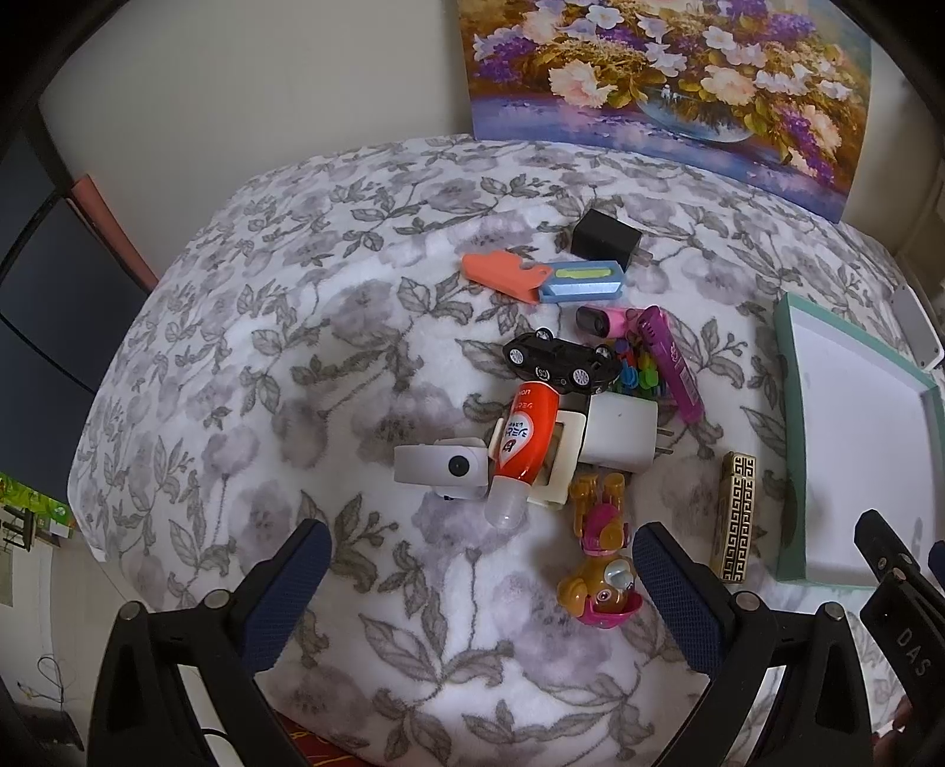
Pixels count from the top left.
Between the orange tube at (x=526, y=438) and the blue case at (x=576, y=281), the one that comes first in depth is the orange tube.
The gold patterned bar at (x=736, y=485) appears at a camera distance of 6.9 inches.
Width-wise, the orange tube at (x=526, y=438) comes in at 0.9 inches.
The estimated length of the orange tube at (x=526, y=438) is 3.0 inches.
